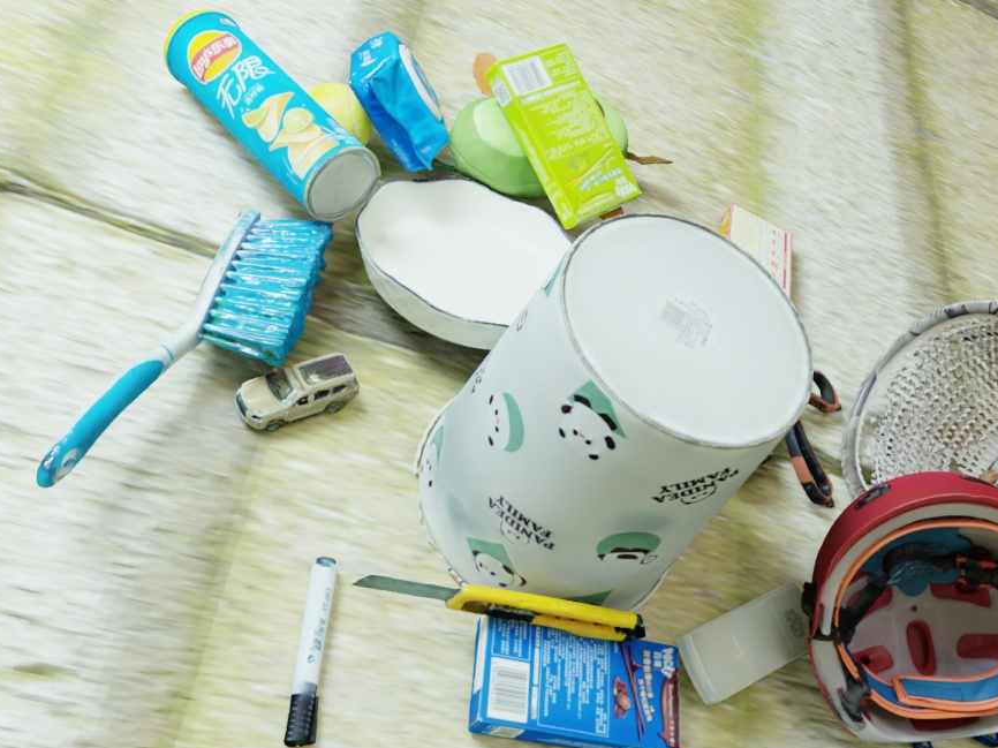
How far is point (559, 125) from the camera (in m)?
0.978
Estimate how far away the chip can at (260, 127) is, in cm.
86.6
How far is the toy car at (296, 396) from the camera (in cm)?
79.5
